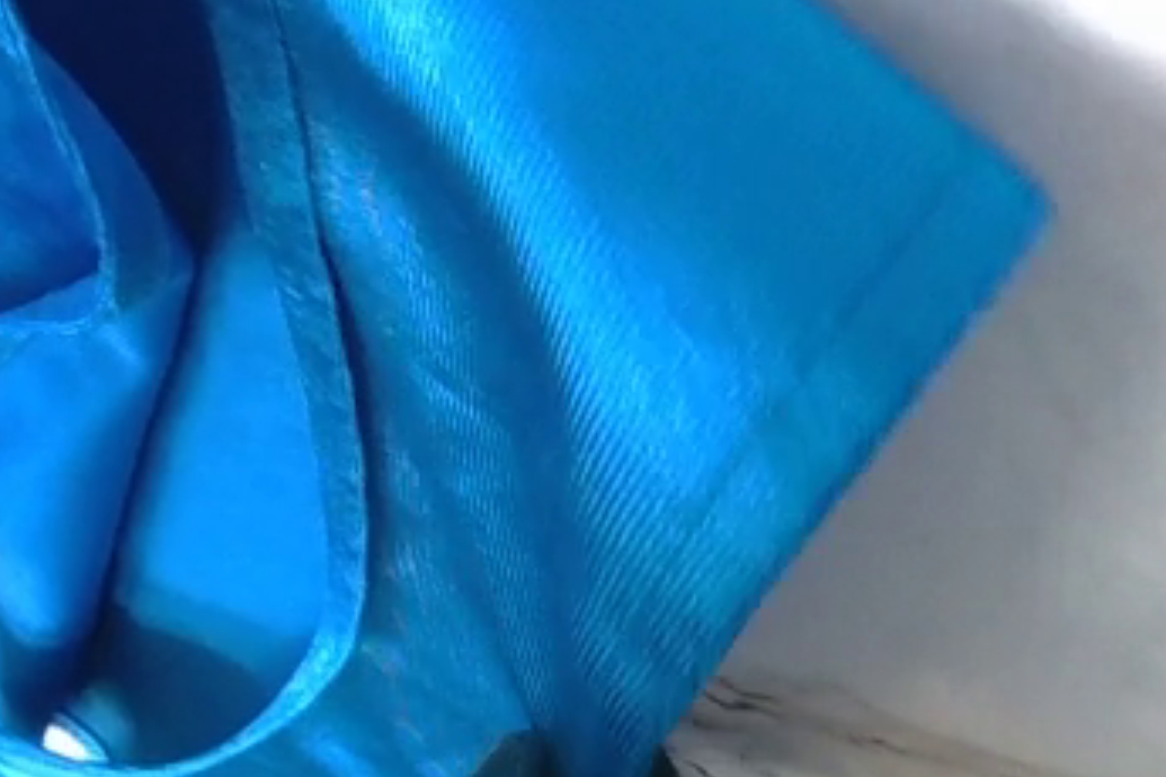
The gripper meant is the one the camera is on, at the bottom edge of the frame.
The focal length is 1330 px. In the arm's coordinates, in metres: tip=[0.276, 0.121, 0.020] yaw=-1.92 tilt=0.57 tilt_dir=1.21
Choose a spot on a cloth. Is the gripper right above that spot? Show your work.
Cloth: at (238, 275)
Going straight down, the gripper lands at: (623, 707)
Error right in the image ≈ -0.039 m
Error up in the image ≈ 0.051 m
Image right, in the arm's axes = (cos(yaw), sin(yaw)) = (cos(-1.92), sin(-1.92)) = (-0.342, -0.940)
Image up, in the arm's axes = (-sin(yaw), cos(yaw)) = (0.940, -0.342)
Move = error right * image right + error up * image up = -0.039 * (-0.342, -0.940) + 0.051 * (0.940, -0.342) = (0.061, 0.019) m
New position = tip + move = (0.276, 0.121) + (0.061, 0.019) = (0.337, 0.140) m
Distance to move = sqrt(0.061^2 + 0.019^2) = 0.064 m
Lined up (within 0.02 m)? 0.064 >= 0.02, so no
